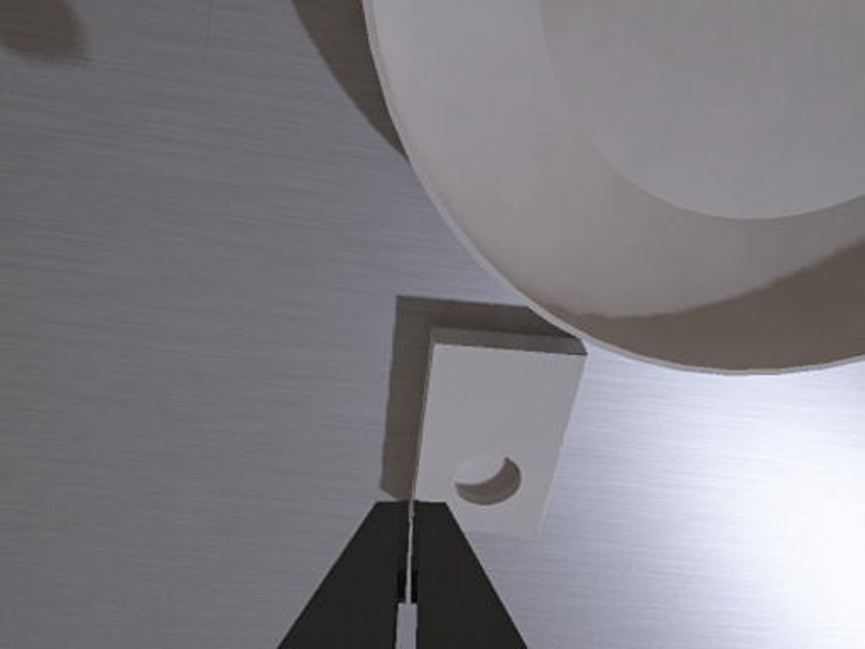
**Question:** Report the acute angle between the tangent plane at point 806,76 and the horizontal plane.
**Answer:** ~0 deg

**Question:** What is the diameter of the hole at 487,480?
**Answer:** ~1 in

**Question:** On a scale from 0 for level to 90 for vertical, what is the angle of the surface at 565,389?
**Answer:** ~0 deg

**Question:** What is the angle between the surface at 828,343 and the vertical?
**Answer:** ~44 deg

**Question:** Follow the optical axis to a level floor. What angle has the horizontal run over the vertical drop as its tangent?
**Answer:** ~29 deg

